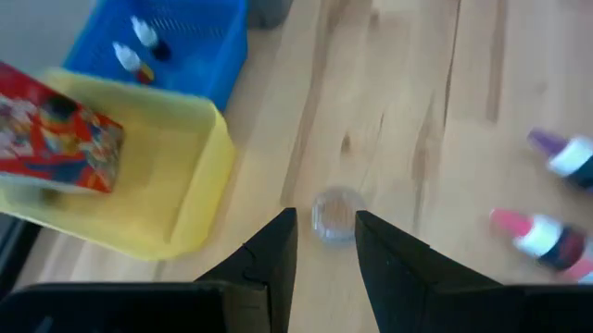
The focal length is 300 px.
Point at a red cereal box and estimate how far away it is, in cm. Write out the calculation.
Pixel: (60, 139)
Opposite edges: (45, 186), (62, 95)
Size in the image = sqrt((62 - 45)^2 + (186 - 95)^2) = 93 px
Actual size: about 7.5 cm
Distance = focal length * actual size / size in the image = 300 * 7.5 / 93 = 24.2 cm
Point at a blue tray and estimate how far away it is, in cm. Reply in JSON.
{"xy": [200, 26], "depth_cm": 31.9}
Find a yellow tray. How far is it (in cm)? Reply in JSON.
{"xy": [149, 220], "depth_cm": 28.1}
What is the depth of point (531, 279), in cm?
22.6
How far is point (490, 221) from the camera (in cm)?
24.2
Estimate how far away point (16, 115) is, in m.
0.210
